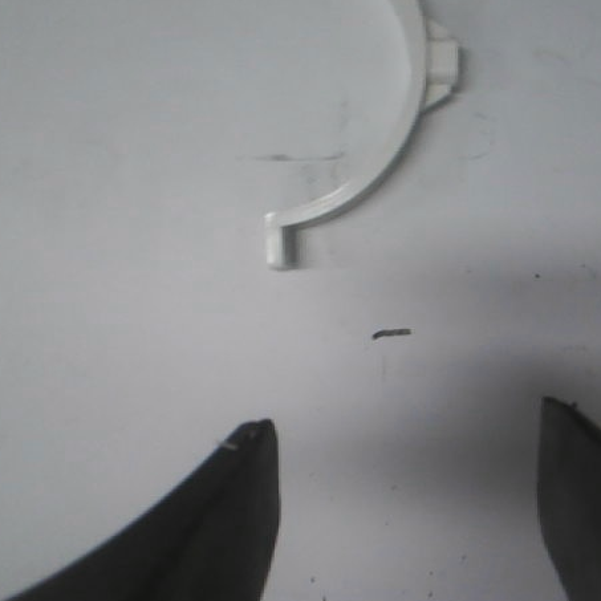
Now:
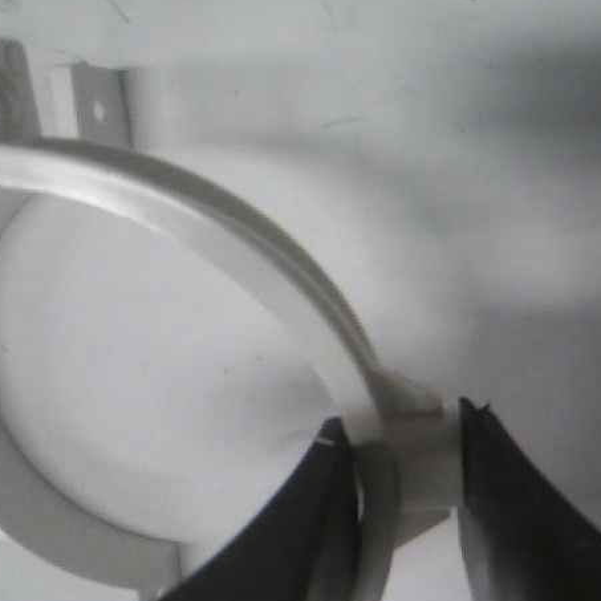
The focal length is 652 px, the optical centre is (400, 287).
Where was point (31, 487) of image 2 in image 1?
out of view
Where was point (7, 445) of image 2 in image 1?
out of view
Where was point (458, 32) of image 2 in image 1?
out of view
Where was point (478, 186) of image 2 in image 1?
out of view
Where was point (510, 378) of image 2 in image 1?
[43, 69]
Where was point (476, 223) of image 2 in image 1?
out of view
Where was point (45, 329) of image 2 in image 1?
out of view
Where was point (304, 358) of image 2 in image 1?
out of view
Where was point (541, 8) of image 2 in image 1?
out of view
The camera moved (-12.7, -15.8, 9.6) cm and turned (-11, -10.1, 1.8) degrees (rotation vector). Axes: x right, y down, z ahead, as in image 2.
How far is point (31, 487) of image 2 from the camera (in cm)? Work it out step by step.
Same point in image 1: out of view, so can't triangulate
Estimated depth ~ 18.9 cm
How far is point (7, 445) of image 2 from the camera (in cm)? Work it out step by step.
Same point in image 1: out of view, so can't triangulate
Estimated depth ~ 19.0 cm
